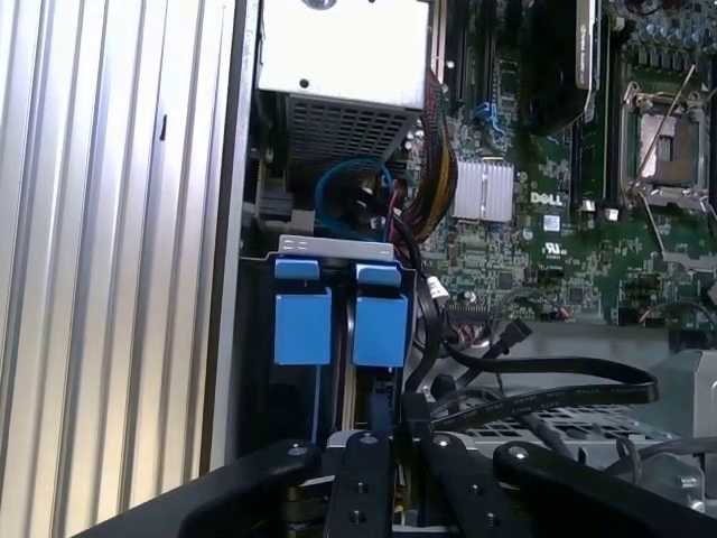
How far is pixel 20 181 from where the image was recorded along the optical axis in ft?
0.96

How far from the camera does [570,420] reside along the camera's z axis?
28.6 centimetres

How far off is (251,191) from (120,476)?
239 mm

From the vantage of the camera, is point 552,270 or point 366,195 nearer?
point 366,195

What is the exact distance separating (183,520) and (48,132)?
0.32 m

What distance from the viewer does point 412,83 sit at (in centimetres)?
16.6

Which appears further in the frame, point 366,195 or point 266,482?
point 366,195

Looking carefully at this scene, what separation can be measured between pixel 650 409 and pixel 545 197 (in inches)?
6.29

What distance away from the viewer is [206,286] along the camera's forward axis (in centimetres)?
31.1

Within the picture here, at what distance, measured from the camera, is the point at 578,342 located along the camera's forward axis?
34.4 cm

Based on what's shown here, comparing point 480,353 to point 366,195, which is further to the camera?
point 480,353

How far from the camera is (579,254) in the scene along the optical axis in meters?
0.33

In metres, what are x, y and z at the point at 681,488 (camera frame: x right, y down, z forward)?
(0.139, 0.093, 0.189)

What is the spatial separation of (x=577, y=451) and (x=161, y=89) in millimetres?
354

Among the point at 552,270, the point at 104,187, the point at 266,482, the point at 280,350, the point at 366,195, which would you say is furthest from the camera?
the point at 552,270

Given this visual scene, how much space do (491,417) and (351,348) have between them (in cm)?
6.6

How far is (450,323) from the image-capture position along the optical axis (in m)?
0.31

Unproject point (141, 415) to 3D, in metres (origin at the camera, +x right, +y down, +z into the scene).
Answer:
(-0.148, 0.096, 0.299)

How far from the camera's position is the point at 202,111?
1.039 ft

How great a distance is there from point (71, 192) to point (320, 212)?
190mm

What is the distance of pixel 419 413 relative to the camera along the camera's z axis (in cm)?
14.2

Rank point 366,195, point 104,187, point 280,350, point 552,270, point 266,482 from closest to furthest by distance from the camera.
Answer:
point 266,482
point 280,350
point 366,195
point 104,187
point 552,270

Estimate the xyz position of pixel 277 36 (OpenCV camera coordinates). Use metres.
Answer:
(-0.029, -0.085, 0.158)
